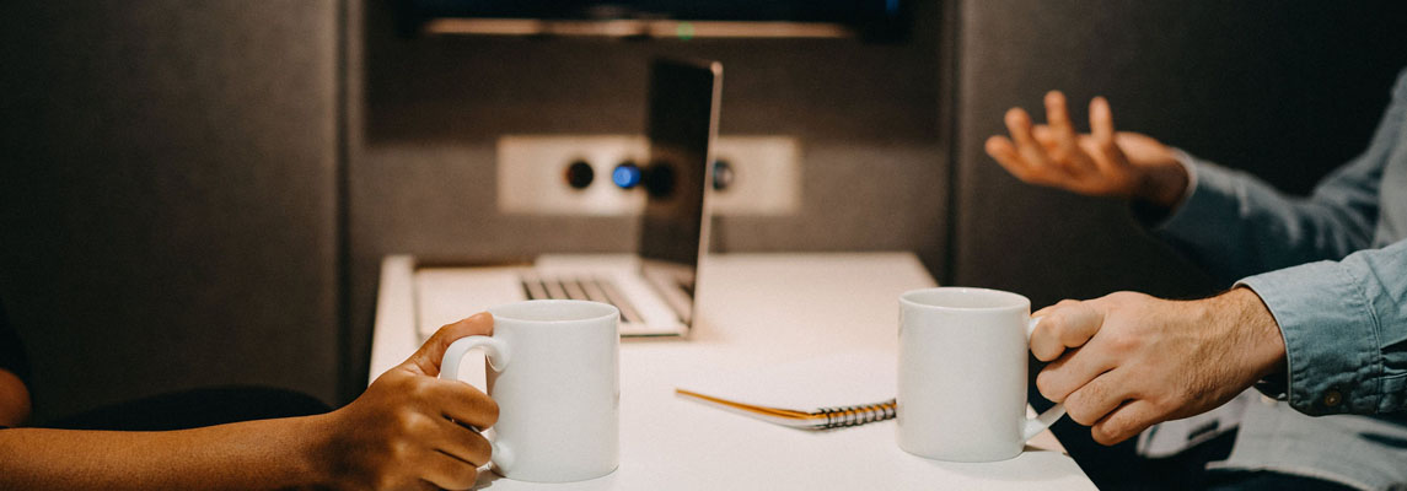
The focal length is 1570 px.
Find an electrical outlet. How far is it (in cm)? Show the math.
Pixel: (603, 152)
Edge pixels: (500, 174), (798, 177)
Size in pixels = sqrt((798 - 500)^2 + (177 - 174)^2) = 298 px
Real size ≈ 28.9 cm
Distance = focal length * real size / size in pixels = 1570 * 28.9 / 298 = 152.3 cm
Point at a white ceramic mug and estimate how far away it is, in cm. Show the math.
Pixel: (552, 388)
Edge pixels: (537, 300), (565, 481)
Size in pixels = sqrt((565 - 537)^2 + (481 - 300)^2) = 183 px
Real size ≈ 9.4 cm
Distance = focal length * real size / size in pixels = 1570 * 9.4 / 183 = 80.6 cm
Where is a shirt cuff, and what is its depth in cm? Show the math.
Pixel: (1322, 338)
Edge pixels: (1298, 266), (1348, 413)
Size in pixels = sqrt((1348 - 1298)^2 + (413 - 266)^2) = 155 px
Real size ≈ 8.9 cm
Distance = focal length * real size / size in pixels = 1570 * 8.9 / 155 = 90.1 cm
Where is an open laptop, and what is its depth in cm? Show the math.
Pixel: (661, 228)
Edge pixels: (423, 335), (720, 93)
Size in pixels = sqrt((720 - 423)^2 + (335 - 93)^2) = 383 px
Real size ≈ 31.6 cm
Distance = focal length * real size / size in pixels = 1570 * 31.6 / 383 = 129.5 cm
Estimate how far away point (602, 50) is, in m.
1.50
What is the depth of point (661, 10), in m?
1.47
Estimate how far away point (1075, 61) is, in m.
1.51
